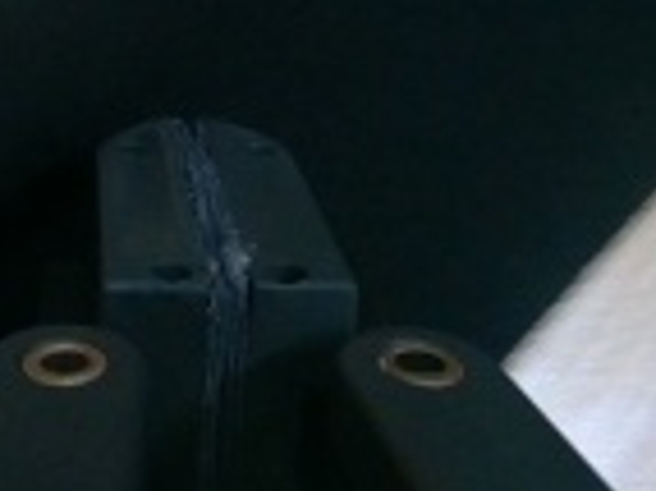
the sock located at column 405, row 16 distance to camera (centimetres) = 14
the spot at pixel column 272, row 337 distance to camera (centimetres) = 8
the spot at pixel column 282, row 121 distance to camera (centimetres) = 12
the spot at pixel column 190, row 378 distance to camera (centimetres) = 8
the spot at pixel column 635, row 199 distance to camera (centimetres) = 15
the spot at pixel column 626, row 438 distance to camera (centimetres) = 14
